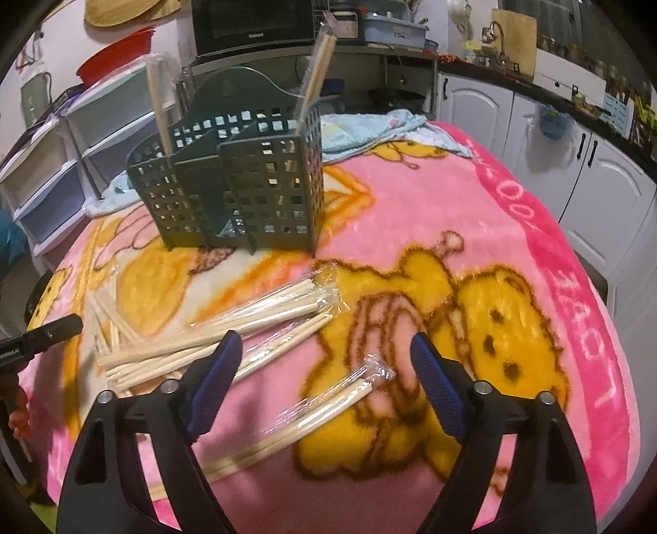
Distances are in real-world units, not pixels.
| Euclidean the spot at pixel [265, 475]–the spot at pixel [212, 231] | 20.5 centimetres |
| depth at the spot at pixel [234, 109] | 19.1 centimetres |
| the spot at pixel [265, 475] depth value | 10.6 centimetres |
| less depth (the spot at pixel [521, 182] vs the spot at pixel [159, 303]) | the spot at pixel [159, 303] |
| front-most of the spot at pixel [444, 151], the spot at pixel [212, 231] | the spot at pixel [212, 231] |
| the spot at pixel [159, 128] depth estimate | 19.1 centimetres |
